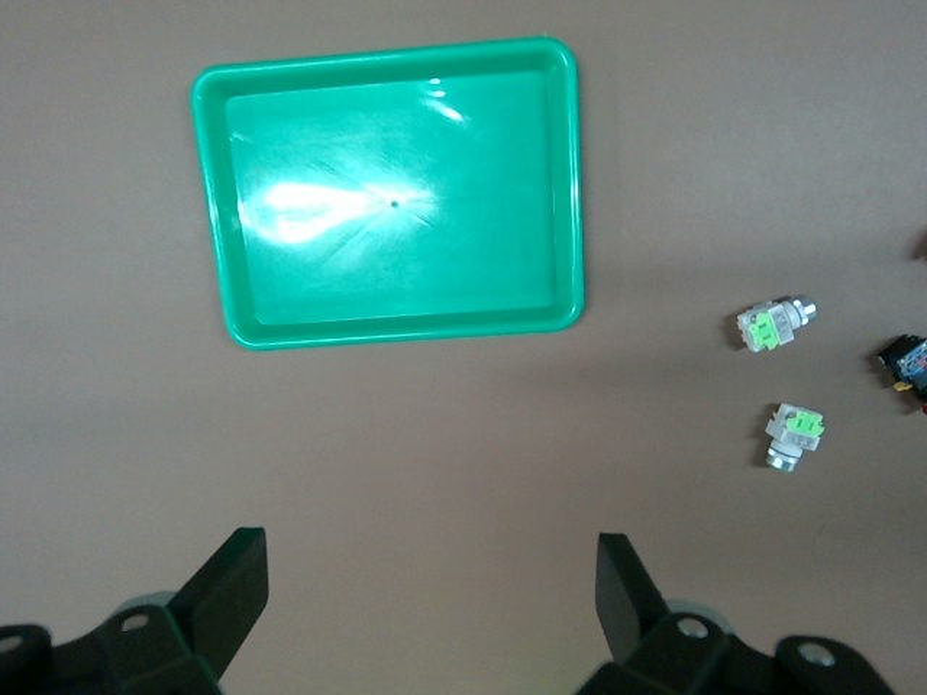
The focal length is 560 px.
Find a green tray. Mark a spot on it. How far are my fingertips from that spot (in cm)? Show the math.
Where the fingertips would meet: at (432, 566), depth ≈ 16.4 cm
Green tray: at (394, 188), depth ≈ 52.1 cm
Forward = object depth - fingertip depth = 52.1 - 16.4 = 35.7 cm
Right of the fingertips ≈ -5.8 cm
Down from the fingertips ≈ -21.5 cm
Straight-line distance = √(forward² + right² + down²) = √(35.7² + (-5.8)² + (-21.5)²) = 42.1 cm
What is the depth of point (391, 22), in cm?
49.2
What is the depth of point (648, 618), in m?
0.11
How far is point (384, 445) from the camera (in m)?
0.57
